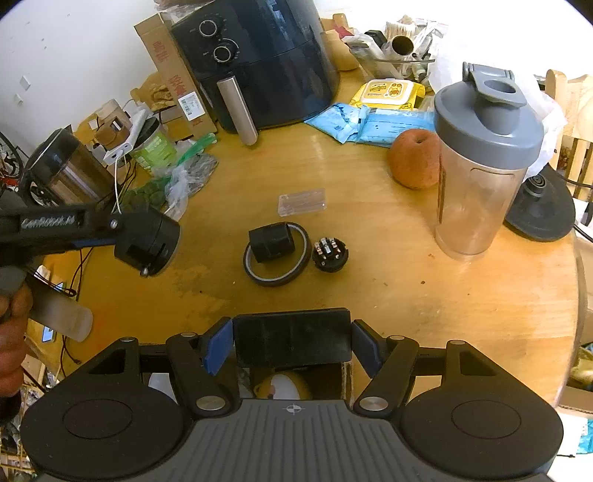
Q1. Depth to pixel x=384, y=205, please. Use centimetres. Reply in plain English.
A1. Roughly 34.0 cm.

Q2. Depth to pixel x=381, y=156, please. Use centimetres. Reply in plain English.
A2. Roughly 38.7 cm.

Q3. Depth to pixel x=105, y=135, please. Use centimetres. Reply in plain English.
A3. Roughly 40.7 cm.

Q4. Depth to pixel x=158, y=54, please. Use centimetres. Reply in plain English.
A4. Roughly 39.0 cm.

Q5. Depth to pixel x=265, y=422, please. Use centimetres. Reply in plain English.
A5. Roughly 5.1 cm.

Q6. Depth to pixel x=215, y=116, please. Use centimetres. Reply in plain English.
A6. Roughly 56.2 cm.

